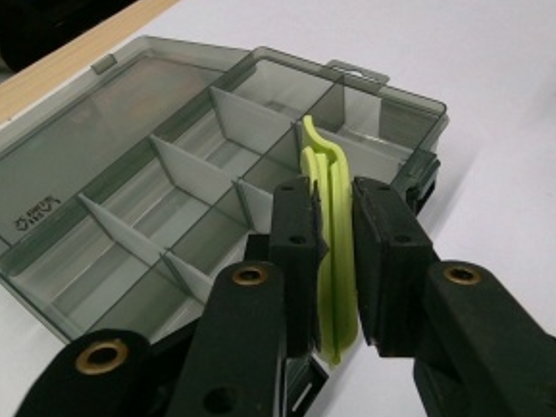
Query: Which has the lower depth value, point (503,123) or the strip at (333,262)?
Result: the strip at (333,262)
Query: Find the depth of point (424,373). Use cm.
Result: approximately 7.5 cm
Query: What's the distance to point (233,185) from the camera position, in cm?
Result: approximately 20.2 cm
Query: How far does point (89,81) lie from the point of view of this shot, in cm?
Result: approximately 34.2 cm
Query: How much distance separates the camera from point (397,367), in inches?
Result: approximately 7.0 in
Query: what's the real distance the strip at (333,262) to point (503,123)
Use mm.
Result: approximately 222 mm
